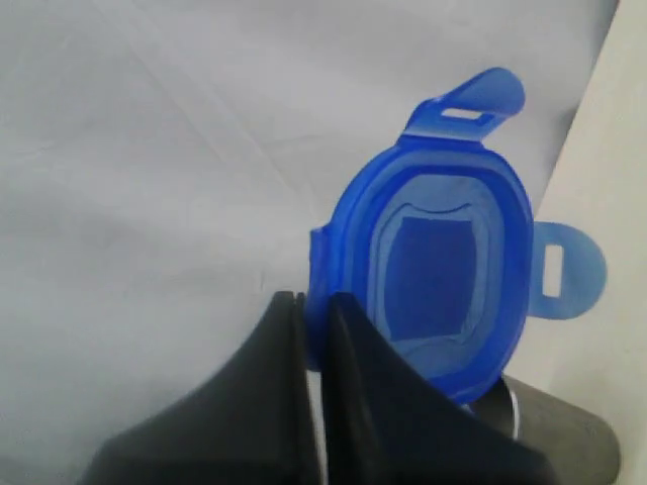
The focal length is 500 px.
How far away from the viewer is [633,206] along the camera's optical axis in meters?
0.447

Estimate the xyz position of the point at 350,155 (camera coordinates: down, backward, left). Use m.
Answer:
(-0.063, -0.479, -0.028)

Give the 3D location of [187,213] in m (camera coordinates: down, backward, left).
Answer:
(-0.005, -0.432, 0.116)

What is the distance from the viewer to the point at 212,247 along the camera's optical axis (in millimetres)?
441

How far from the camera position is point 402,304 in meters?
0.163

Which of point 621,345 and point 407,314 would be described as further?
point 621,345

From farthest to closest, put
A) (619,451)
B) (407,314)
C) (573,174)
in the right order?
1. (573,174)
2. (619,451)
3. (407,314)

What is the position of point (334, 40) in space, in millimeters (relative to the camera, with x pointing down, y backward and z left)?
(-163, -454, -12)

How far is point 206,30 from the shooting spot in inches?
16.64

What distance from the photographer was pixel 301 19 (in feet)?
1.454

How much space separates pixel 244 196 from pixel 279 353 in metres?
0.366

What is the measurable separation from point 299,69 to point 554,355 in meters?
0.352

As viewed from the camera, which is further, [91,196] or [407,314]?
[91,196]

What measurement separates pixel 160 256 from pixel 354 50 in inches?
10.00

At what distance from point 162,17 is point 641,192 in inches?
17.25

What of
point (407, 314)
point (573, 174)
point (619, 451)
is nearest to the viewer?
point (407, 314)

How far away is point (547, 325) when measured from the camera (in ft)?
1.584

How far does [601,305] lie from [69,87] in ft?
1.579

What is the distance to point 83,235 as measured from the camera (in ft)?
1.332

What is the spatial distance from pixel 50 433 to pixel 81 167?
0.213 meters

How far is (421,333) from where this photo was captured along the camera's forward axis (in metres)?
0.167

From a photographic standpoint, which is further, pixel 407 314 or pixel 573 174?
pixel 573 174

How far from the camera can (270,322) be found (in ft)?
0.348
